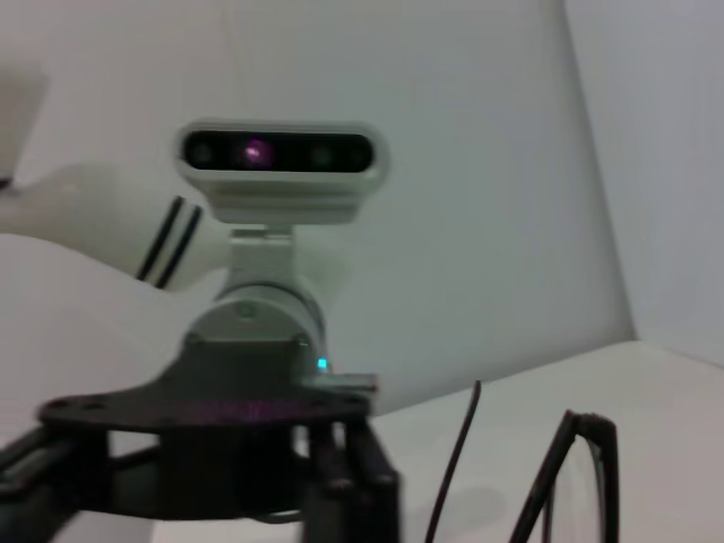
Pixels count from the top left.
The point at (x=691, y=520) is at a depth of 18.2 inches.
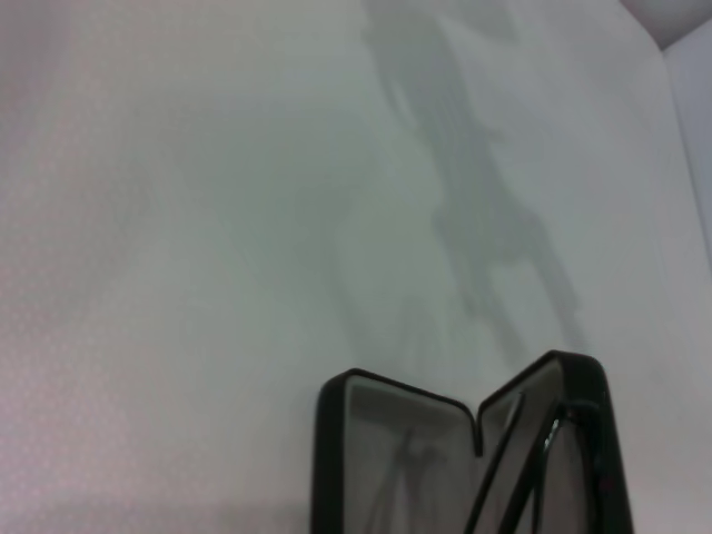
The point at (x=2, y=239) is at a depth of 6.3 inches.
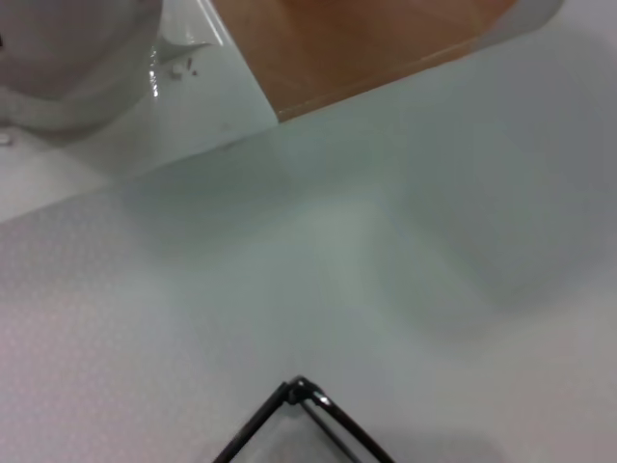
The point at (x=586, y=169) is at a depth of 10.2 inches.
